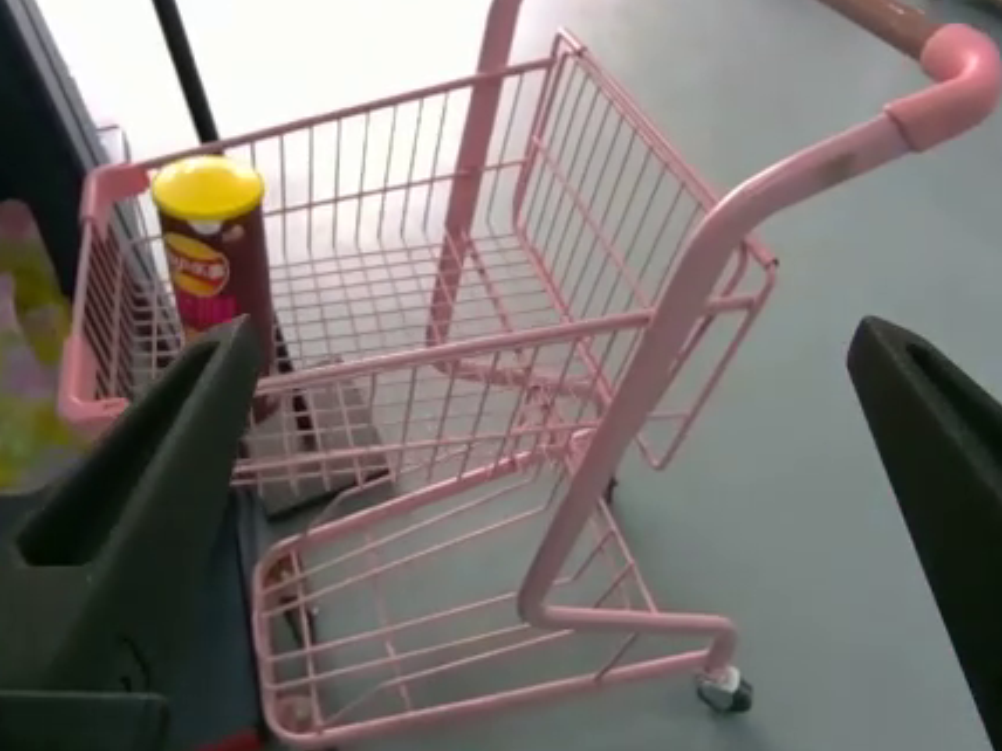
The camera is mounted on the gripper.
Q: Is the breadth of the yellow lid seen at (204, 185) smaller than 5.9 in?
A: yes
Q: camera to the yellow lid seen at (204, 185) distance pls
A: approx. 19.5 in
